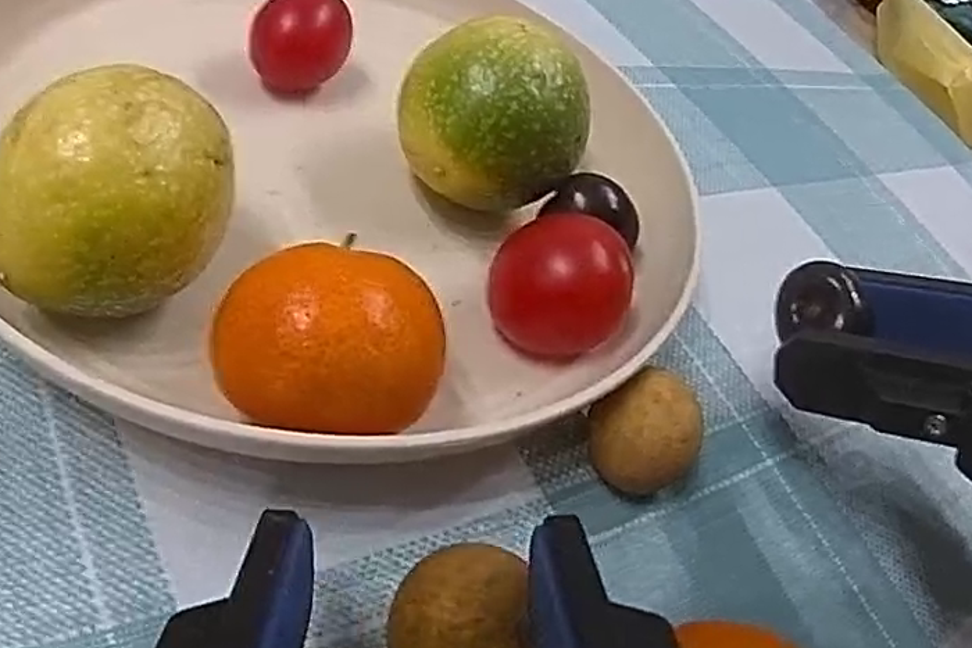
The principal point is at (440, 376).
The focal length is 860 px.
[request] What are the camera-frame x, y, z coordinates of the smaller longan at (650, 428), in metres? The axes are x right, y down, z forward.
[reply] (0.044, 0.022, 0.160)
